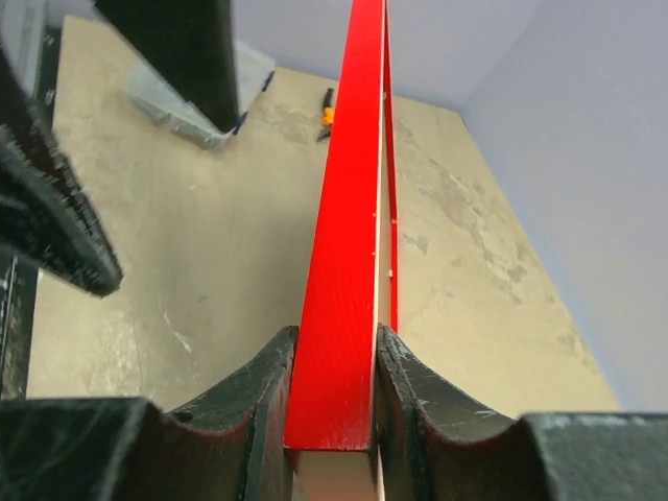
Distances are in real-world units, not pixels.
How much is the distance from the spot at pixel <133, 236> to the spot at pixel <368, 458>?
0.420 m
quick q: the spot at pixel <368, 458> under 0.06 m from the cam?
No
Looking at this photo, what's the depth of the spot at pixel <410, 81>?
0.860 m
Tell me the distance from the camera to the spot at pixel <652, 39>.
0.619 m
